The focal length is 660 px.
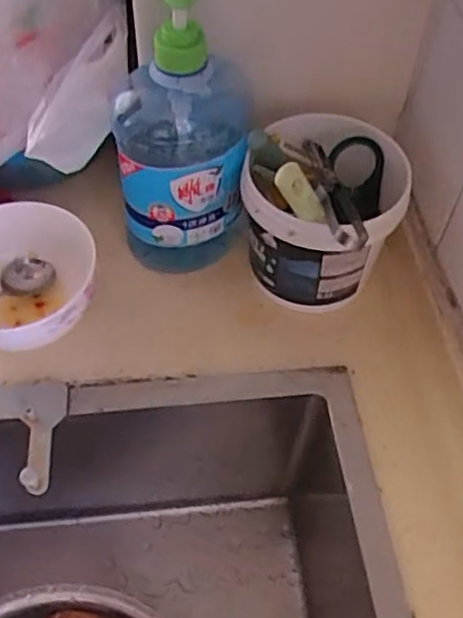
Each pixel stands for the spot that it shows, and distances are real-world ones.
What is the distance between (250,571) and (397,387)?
257mm

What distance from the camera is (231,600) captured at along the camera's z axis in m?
0.623

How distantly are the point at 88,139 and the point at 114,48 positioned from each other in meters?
0.124

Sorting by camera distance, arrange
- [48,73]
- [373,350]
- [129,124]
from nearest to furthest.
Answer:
[129,124], [373,350], [48,73]

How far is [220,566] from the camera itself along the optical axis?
2.102ft

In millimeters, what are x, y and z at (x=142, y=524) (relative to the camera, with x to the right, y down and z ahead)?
(-89, 214, 659)

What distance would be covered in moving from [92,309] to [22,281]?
0.063 m

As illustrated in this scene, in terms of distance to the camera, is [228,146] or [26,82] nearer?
[228,146]

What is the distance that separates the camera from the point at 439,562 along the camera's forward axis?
0.447 meters

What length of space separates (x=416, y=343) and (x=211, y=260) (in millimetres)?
196

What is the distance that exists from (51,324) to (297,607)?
1.162ft

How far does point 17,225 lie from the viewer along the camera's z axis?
546mm

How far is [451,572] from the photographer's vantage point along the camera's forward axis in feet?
1.458

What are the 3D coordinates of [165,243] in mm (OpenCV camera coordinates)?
(-56, -55, 548)

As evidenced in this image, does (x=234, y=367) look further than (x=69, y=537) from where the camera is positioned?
No

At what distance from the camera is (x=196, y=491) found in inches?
25.09

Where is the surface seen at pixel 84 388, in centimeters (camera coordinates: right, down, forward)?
(-11.5, 6.2, 51.1)

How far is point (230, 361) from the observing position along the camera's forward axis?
1.748 feet

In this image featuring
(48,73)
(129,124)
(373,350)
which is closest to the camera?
(129,124)

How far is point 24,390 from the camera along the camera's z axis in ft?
1.663

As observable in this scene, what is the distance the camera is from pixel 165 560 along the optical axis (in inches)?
25.29

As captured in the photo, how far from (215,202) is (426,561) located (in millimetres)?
302

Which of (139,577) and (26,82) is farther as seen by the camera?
(139,577)
